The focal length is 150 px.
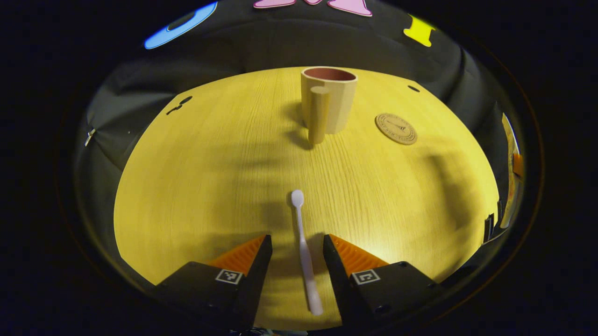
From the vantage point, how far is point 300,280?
4.77 inches

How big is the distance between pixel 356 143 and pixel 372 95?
214 millimetres

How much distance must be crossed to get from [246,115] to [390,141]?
271 millimetres

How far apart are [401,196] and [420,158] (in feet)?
0.341

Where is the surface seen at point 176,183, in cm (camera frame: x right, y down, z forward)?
(-20.0, 2.3, 18.6)

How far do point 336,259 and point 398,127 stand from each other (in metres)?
0.286

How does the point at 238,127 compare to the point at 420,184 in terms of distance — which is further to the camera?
the point at 238,127

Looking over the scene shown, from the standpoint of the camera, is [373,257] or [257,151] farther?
[257,151]

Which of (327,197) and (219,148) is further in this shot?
(219,148)

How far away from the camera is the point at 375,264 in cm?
7.5

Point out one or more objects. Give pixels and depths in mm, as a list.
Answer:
- white toothbrush [302,247]: 139 mm
- round coaster [396,128]: 237 mm
- handled cup [324,100]: 137 mm
- wooden desktop [196,186]: 183 mm

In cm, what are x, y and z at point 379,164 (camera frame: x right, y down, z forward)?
(11.9, -1.3, 19.8)

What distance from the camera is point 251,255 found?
0.096 metres

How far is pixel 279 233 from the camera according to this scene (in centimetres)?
15.2

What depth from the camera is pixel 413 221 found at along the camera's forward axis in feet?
0.491

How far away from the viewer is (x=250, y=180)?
0.615 ft

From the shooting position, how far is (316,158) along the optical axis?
0.665 feet

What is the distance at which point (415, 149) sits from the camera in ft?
0.691
